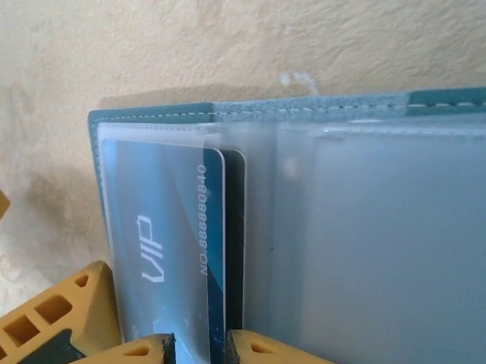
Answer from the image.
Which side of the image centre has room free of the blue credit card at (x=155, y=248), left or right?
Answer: Right.
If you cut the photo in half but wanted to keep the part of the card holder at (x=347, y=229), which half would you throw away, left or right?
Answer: Left.
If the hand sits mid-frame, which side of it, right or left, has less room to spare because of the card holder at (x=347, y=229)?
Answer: Right.
